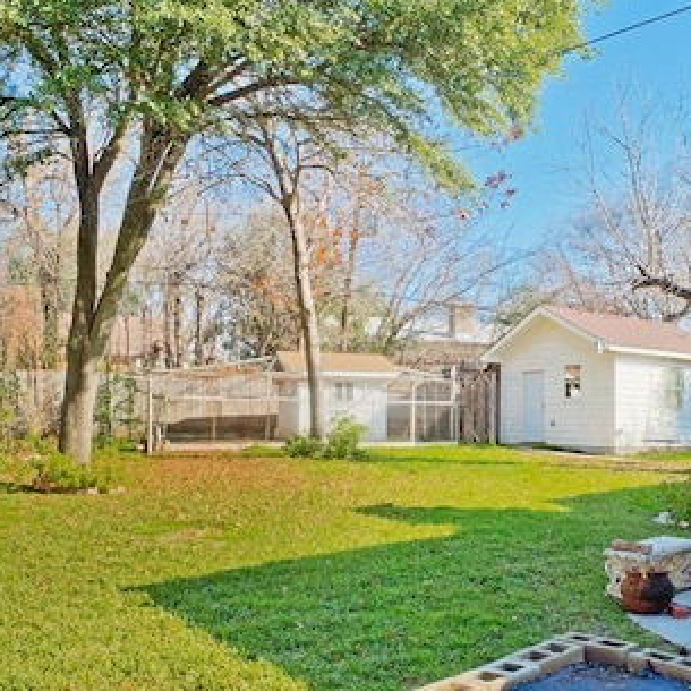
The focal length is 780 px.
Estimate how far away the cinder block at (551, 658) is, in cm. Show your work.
Endpoints: (520, 669), (582, 646)
Actual size: about 33.0 cm
Apparent size = sqrt((582 - 520)^2 + (669 - 646)^2) = 66 px
Distance from the camera = focal length * actual size / apparent size = 780 * 33.0 / 66 = 390.0 cm
